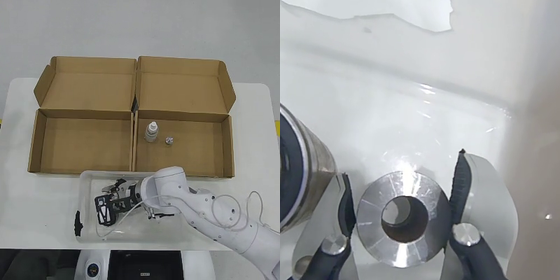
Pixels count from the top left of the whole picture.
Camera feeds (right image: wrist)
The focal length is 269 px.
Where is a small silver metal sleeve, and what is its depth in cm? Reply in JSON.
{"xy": [403, 227], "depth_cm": 10.9}
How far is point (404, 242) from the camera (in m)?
0.101
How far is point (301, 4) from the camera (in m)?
0.115
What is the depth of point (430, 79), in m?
0.158
